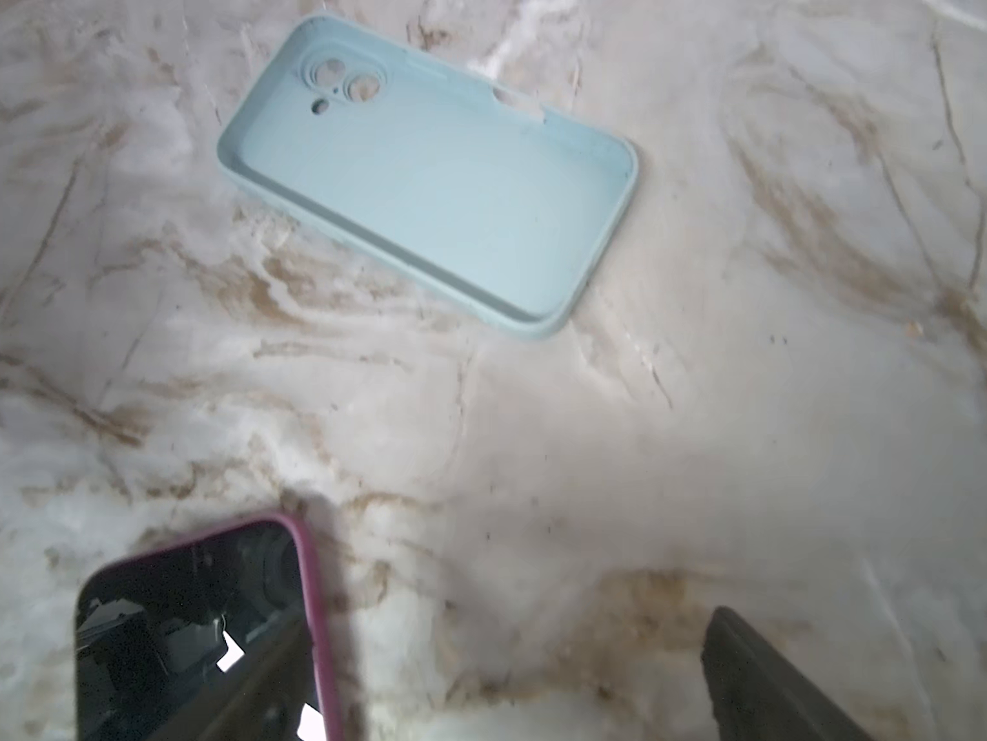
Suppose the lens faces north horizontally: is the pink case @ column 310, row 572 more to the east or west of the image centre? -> west
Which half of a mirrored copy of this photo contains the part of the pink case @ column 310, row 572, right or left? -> right
